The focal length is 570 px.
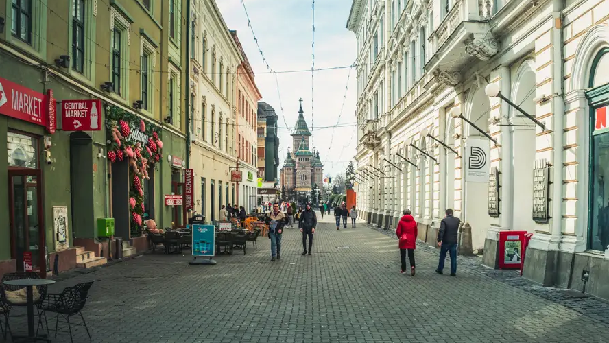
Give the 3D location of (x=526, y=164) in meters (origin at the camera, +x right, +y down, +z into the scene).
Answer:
(5.86, -0.19, 15.45)

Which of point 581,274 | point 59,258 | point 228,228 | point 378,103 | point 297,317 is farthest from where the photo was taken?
point 378,103

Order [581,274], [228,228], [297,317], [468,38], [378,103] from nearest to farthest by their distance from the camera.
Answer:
[297,317] → [581,274] → [468,38] → [228,228] → [378,103]

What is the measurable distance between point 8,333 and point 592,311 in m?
8.59

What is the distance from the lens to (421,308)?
9.38 metres

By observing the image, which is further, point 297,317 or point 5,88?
point 5,88

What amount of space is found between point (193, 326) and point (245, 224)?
1975 cm

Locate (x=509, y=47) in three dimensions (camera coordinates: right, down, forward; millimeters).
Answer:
(5327, -3224, 15268)

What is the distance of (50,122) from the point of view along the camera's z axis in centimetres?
1323

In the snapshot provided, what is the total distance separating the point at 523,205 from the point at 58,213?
11831 millimetres

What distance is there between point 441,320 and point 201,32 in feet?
81.6

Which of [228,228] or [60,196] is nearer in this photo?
[60,196]

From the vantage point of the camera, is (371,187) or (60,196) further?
(371,187)

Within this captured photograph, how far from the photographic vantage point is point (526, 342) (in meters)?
7.13

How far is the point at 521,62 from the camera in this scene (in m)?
15.2

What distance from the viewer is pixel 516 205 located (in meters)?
15.3

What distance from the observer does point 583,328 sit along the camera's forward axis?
793 centimetres

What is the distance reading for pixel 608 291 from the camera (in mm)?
9869

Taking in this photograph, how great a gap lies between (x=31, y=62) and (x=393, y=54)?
2332 cm

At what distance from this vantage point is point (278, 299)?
10.3 meters

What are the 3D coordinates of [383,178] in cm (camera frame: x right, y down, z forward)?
(531, 45, 3888)

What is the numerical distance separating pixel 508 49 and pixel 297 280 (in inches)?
325

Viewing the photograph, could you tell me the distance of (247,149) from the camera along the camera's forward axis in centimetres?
5048
